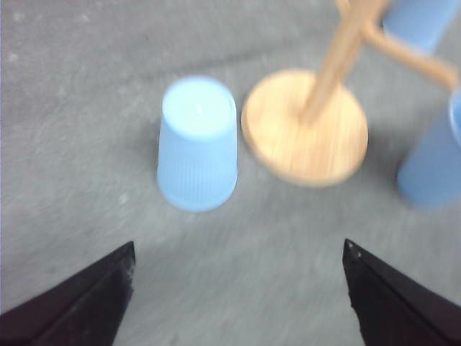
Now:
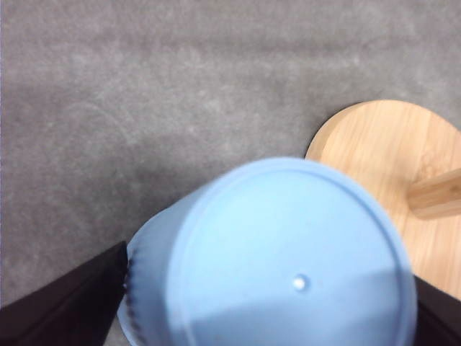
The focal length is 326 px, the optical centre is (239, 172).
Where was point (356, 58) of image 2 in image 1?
[264, 57]
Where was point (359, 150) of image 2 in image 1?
[268, 101]
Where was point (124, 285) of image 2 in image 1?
on the gripper
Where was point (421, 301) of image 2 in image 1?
on the gripper
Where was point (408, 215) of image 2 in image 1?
[299, 126]
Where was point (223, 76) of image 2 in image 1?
hidden
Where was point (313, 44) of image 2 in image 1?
[237, 57]
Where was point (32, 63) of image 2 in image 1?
[98, 97]
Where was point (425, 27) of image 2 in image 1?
[306, 31]
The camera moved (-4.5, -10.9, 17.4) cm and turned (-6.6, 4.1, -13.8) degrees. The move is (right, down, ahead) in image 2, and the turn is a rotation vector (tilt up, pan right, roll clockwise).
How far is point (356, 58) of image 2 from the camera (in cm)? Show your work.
Match in image 1: (264, 57)
Lens distortion: small
With the camera's turn undone = (264, 57) rotated by (6.6, -4.1, 13.8) degrees = (274, 21)
Shift in x = 274 - 356 = -82 px
Pixels from centre = 274 - 239 = 35 px
Depth = (focal length * move right - pixels from centre * move ahead) / shift = (326 * (-4.5) - 35 * 17.4) / (-82) = (-1467 - 609) / (-82) = -2076 / (-82) = 25.3 cm
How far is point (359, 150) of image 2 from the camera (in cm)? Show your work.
Match in image 1: (268, 101)
Lens distortion: small
With the camera's turn undone = (268, 101) rotated by (6.6, -4.1, 13.8) degrees = (266, 68)
Shift in x = 266 - 359 = -93 px
Pixels from centre = 266 - 239 = 27 px
Depth = (focal length * move right - pixels from centre * move ahead) / shift = (326 * (-4.5) - 27 * 17.4) / (-93) = (-1467 - 469.8) / (-93) = -1936.8 / (-93) = 20.8 cm
